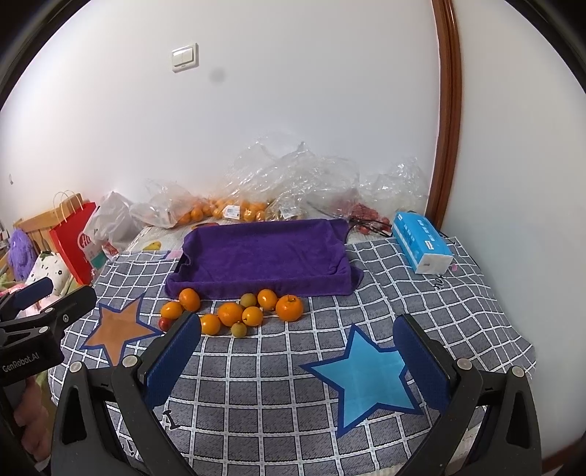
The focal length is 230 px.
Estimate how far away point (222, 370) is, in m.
0.266
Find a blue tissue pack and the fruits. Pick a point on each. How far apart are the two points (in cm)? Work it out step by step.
Blue tissue pack: at (421, 247), depth ≈ 39.6 cm
Fruits: at (234, 311), depth ≈ 33.0 cm
Difference across the image ≈ 35.4 cm
Depth difference = 39.6 - 33.0 = 6.6 cm
Distance = √(difference across the image² + depth difference²) = √(35.4² + 6.6²) = 36.0 cm
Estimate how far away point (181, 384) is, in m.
0.242
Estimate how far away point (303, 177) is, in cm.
55.2
